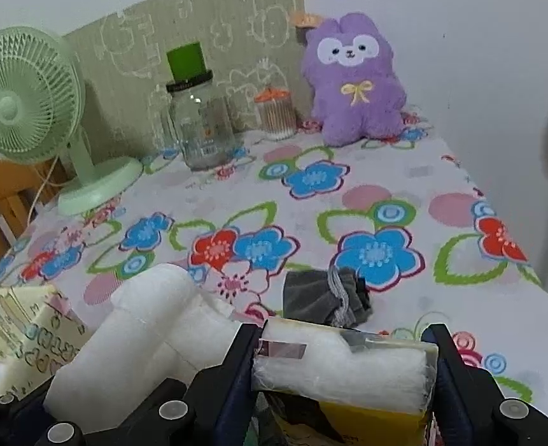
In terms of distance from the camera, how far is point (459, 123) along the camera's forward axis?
2.175ft

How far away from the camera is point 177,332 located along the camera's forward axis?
0.157 metres

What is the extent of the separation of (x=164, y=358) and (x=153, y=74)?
0.632 metres

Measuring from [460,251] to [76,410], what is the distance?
0.304 metres

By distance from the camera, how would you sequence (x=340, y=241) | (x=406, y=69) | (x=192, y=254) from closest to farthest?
(x=340, y=241), (x=192, y=254), (x=406, y=69)

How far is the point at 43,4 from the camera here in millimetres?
580

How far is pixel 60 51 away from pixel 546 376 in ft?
2.070

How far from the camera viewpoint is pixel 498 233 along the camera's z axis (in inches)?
12.35

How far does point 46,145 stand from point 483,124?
762 millimetres

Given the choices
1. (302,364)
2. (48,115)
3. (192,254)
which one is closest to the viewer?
(302,364)

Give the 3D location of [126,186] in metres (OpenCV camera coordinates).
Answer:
(-0.251, -0.062, 0.630)

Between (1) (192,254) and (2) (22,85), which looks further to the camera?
(2) (22,85)

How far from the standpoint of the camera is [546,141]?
0.656 meters

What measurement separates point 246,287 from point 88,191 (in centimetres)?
41.1

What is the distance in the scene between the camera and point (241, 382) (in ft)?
0.307

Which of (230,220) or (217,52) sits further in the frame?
(217,52)

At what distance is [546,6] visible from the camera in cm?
51.0

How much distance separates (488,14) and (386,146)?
34.3 cm

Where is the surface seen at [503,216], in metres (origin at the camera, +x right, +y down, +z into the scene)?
(0.504, -0.016, 0.761)

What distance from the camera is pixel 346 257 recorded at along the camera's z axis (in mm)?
342

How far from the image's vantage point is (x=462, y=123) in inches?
26.08

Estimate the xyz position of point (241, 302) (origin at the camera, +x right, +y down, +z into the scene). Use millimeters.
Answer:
(-28, 67, 327)
